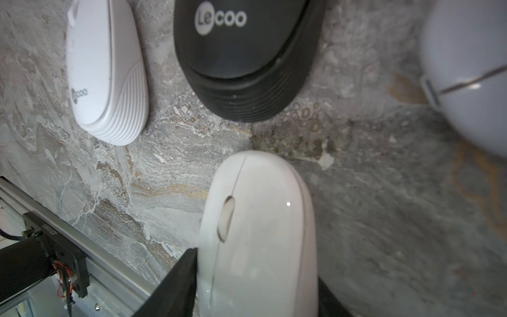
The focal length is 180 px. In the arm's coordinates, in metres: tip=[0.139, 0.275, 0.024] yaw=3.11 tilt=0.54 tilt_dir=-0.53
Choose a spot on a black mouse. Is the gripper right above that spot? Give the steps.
Black mouse: at (245, 44)
Spot straight below the gripper: (244, 257)
Error right in the picture ≈ 0.008 m
Error up in the picture ≈ 0.089 m
Picture right, in the arm's axes = (cos(yaw), sin(yaw)) = (cos(3.11), sin(3.11)) = (-1.000, 0.032)
Picture up, in the arm's axes = (-sin(yaw), cos(yaw)) = (-0.032, -1.000)
Move = error right * picture right + error up * picture up = 0.008 * (-1.000, 0.032) + 0.089 * (-0.032, -1.000) = (-0.011, -0.089) m
Target = tip + move = (0.139, 0.275) + (-0.011, -0.089) = (0.128, 0.186) m
Distance to move = sqrt((-0.011)^2 + (-0.089)^2) = 0.090 m
Lined up (within 0.02 m)? 0.090 >= 0.02, so no
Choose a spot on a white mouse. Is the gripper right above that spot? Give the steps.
White mouse: at (106, 76)
Spot straight below the gripper: (244, 257)
Error right in the picture ≈ -0.082 m
Error up in the picture ≈ 0.088 m
Picture right, in the arm's axes = (cos(yaw), sin(yaw)) = (cos(3.11), sin(3.11)) = (-1.000, 0.032)
Picture up, in the arm's axes = (-sin(yaw), cos(yaw)) = (-0.032, -1.000)
Move = error right * picture right + error up * picture up = -0.082 * (-1.000, 0.032) + 0.088 * (-0.032, -1.000) = (0.079, -0.091) m
Target = tip + move = (0.139, 0.275) + (0.079, -0.091) = (0.218, 0.184) m
Distance to move = sqrt(0.079^2 + (-0.091)^2) = 0.121 m
Lined up (within 0.02 m)? 0.121 >= 0.02, so no
